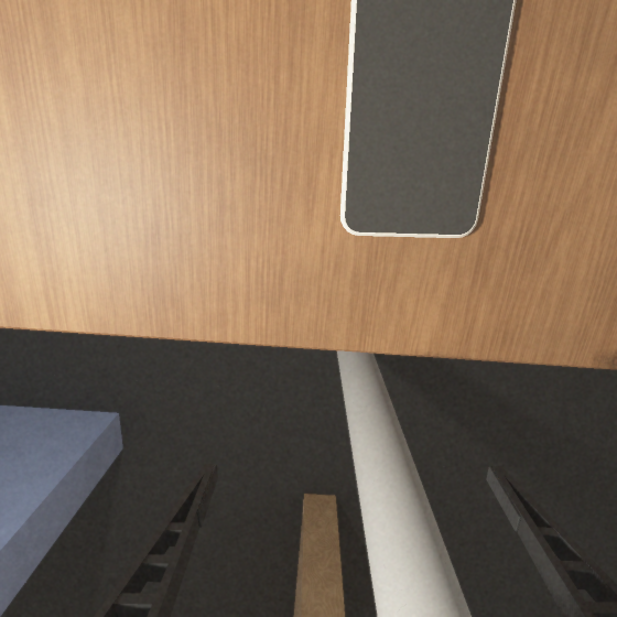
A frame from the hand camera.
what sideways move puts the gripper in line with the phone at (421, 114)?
Right: 1.5 inches
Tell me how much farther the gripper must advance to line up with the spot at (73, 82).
Roughly 4.4 inches
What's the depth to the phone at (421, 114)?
Roughly 6.8 inches
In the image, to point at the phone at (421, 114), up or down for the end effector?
Up
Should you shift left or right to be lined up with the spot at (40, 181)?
Left
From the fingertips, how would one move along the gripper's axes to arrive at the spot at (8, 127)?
Left: 6.8 inches, up: 4.5 inches, forward: 4.4 inches
